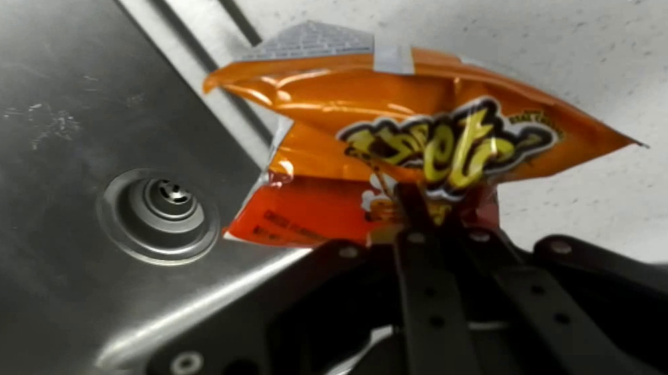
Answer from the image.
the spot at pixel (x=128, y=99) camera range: 41.1 centimetres
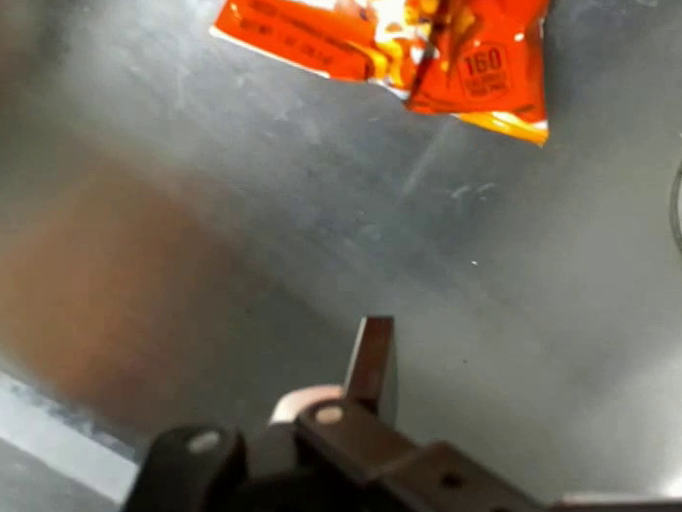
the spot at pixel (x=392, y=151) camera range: 27.9 centimetres
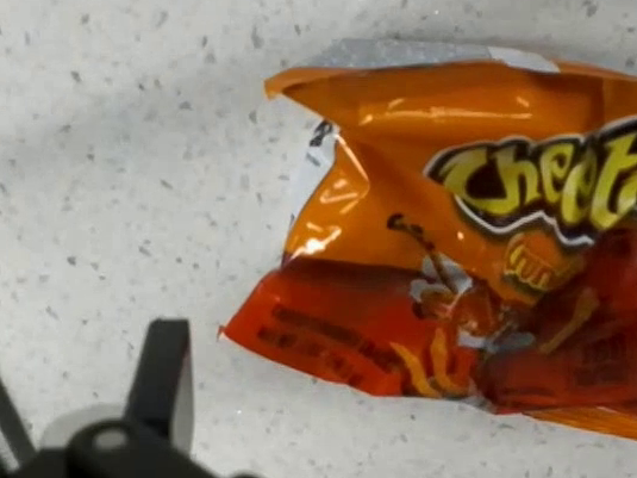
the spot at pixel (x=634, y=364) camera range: 22.6 centimetres
